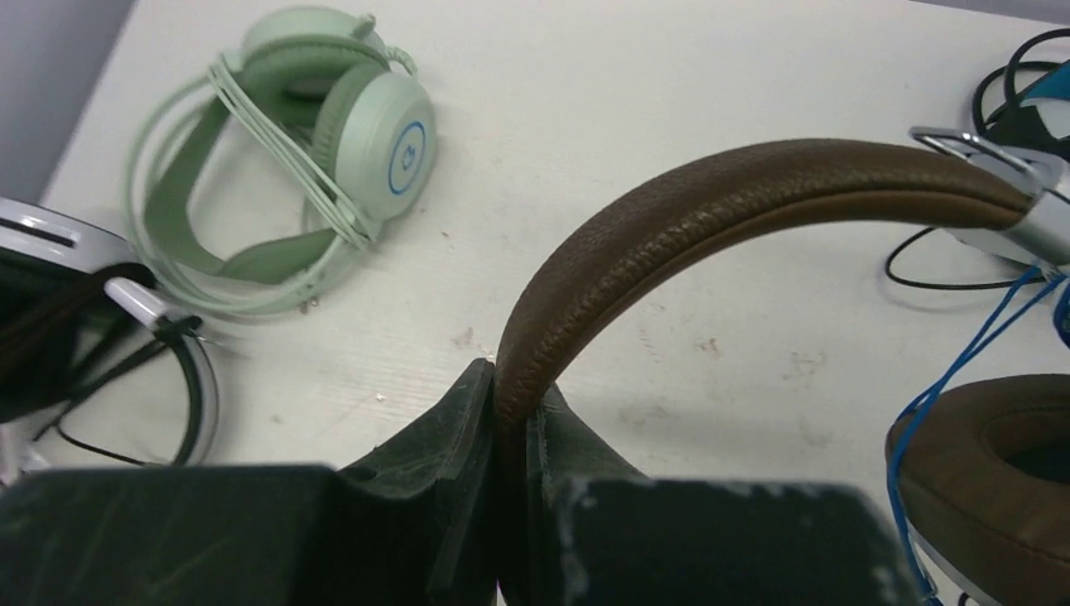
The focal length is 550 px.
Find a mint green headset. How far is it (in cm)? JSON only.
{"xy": [340, 116], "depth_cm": 32.7}
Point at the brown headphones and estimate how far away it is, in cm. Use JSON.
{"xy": [989, 511], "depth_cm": 12.9}
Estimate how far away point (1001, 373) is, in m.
0.39
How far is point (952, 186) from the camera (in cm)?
9.4
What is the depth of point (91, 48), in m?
0.46
